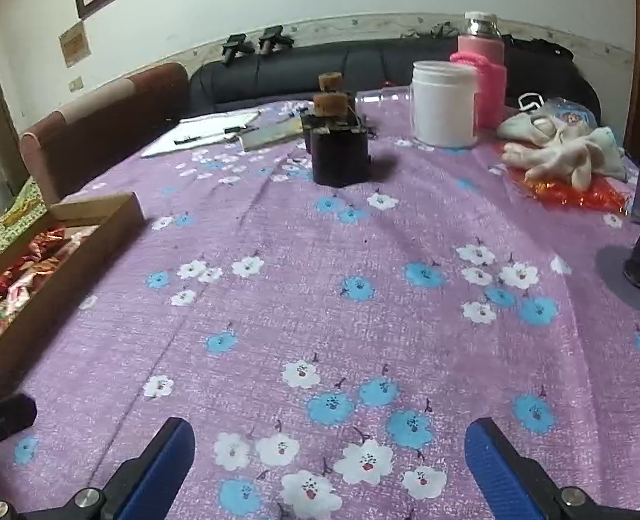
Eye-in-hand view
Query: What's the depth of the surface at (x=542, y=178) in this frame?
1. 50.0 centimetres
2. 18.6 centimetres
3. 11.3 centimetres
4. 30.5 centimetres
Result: 4
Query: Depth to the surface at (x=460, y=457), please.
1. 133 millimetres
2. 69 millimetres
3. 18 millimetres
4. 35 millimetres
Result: 1
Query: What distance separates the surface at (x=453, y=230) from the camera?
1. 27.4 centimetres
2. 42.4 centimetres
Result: 1
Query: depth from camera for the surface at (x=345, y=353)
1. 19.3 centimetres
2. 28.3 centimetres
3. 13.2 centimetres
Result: 1
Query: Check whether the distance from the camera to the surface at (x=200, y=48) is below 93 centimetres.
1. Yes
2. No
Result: 2
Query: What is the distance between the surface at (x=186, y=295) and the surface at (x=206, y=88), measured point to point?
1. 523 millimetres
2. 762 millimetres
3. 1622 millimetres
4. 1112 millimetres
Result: 3
